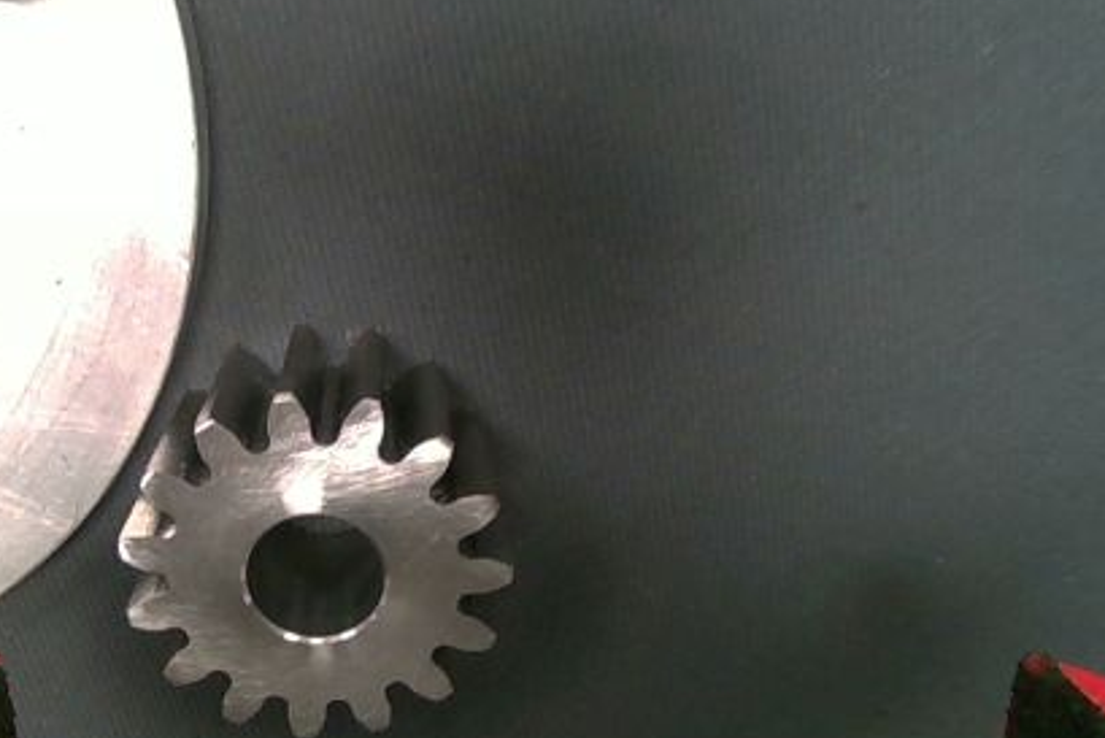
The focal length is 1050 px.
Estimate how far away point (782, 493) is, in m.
0.138
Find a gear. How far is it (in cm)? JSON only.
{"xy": [314, 506], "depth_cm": 11.0}
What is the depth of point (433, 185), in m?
0.121
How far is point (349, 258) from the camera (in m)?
0.124
